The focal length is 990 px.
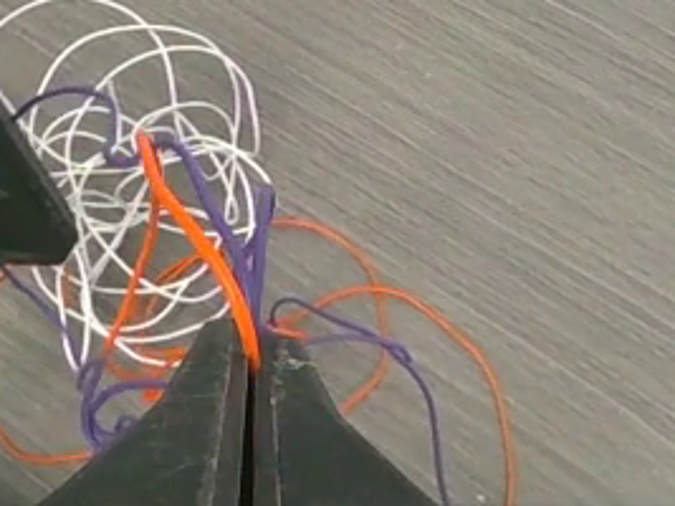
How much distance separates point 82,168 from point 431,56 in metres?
0.176

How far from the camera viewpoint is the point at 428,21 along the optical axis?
49.2cm

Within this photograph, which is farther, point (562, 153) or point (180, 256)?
point (562, 153)

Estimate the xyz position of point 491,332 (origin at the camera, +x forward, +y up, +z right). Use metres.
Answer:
(0.433, -0.034, 0.066)

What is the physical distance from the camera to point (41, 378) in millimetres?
414

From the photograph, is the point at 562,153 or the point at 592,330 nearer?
the point at 592,330

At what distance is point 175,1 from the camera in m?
0.489

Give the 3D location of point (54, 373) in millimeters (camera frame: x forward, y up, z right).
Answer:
(415, -51, -121)

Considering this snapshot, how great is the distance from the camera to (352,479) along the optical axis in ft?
0.291

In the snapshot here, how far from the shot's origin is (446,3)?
49.7cm

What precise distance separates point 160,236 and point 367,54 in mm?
136

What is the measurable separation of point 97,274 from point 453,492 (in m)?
0.178

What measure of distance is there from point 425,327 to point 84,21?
22.5 centimetres

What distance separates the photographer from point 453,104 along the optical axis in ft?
1.557

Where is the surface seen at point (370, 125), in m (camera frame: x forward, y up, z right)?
(0.468, 0.060, 0.015)

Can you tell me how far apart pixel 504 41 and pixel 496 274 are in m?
0.122

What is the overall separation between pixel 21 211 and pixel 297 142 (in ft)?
0.667

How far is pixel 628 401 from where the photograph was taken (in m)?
0.425

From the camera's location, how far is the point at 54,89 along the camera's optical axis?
1.532 ft

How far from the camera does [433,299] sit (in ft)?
1.435
